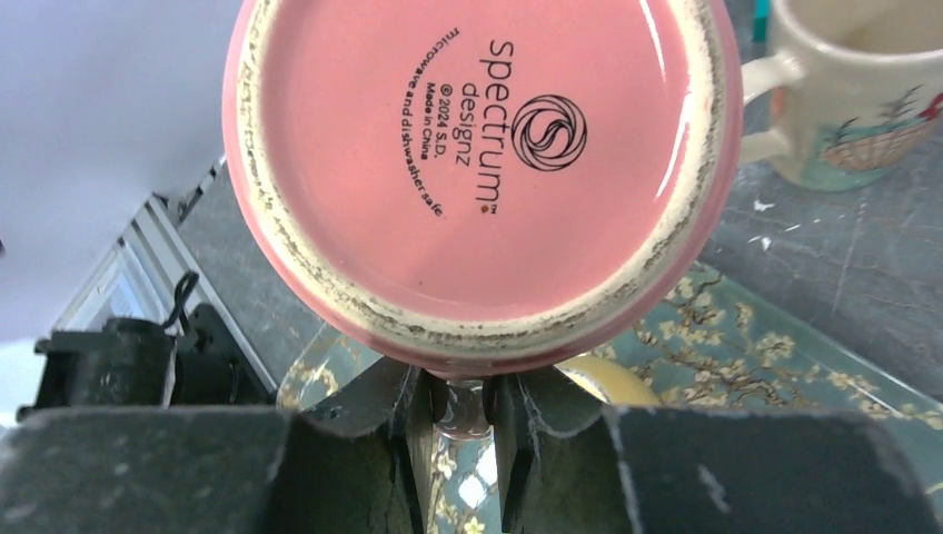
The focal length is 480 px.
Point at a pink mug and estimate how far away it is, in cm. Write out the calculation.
Position in the image: (478, 146)
Edge pixels: (236, 189), (727, 189)
Span in the image = 727 - 236 = 491 px
Physical span: about 7.5 cm
Depth = focal length * physical span / span in the image = 480 * 7.5 / 491 = 7.3 cm
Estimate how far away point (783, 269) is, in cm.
29.1
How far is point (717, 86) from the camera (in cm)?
6.9
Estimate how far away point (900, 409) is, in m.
0.247
